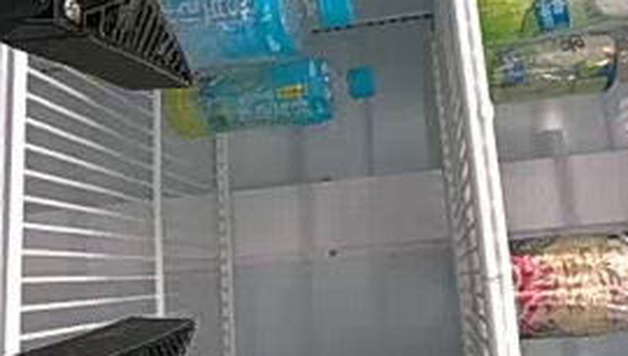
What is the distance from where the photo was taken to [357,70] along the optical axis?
0.498 metres

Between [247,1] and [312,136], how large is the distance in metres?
0.325

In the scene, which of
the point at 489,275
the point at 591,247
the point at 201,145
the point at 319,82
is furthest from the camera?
the point at 201,145

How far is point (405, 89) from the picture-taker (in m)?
0.648

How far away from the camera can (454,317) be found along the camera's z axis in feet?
1.902

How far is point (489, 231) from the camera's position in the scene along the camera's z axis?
10.24 inches

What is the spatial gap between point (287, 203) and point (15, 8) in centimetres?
52.7

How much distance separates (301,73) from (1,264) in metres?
0.287

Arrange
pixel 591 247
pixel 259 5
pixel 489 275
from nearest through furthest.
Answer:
pixel 489 275 < pixel 591 247 < pixel 259 5

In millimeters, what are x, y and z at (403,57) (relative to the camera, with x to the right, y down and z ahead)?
(117, -156, 652)

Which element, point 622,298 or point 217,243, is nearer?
point 622,298

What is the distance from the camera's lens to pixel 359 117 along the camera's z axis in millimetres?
657

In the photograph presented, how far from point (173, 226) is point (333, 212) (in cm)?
20.7

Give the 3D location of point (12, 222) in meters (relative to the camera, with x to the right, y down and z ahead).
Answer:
(-0.180, 0.027, 0.321)

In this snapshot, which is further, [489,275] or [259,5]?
[259,5]

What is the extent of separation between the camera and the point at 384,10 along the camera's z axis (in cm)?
61.0

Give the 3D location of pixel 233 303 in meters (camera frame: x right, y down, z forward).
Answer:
(-0.099, 0.158, 0.641)

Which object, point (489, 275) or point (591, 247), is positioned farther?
point (591, 247)

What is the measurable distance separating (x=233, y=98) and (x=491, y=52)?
24.8 cm

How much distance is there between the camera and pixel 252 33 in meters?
0.358

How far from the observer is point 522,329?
0.305 m

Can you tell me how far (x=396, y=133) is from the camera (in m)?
0.641

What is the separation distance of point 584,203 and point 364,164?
0.880 ft
